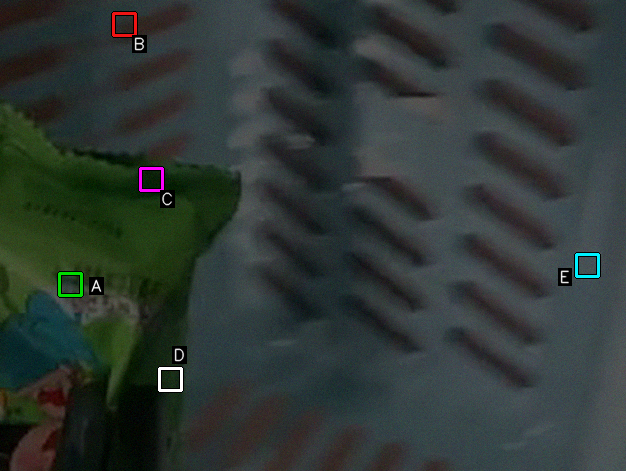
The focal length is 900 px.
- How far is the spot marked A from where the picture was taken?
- 5.8 in
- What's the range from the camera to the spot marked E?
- 14.2 in
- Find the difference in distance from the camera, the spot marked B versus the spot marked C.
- 6.8 in
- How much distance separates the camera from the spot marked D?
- 6.0 in
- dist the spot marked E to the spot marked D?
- 9.6 in
